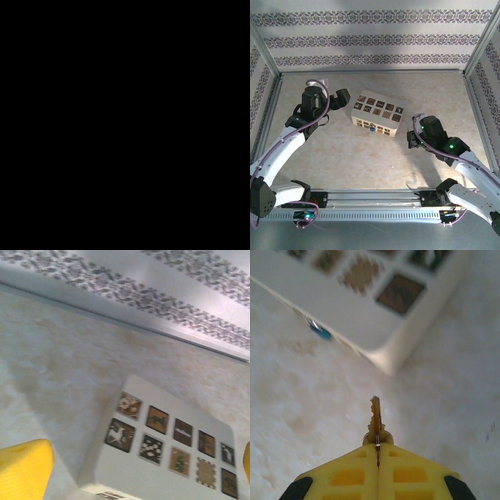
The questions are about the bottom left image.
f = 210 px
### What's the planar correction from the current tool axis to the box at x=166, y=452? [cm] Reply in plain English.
Jog 2.8 cm to the right and 16.6 cm down.

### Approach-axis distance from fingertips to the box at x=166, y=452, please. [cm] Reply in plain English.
About 15.6 cm, forward only.

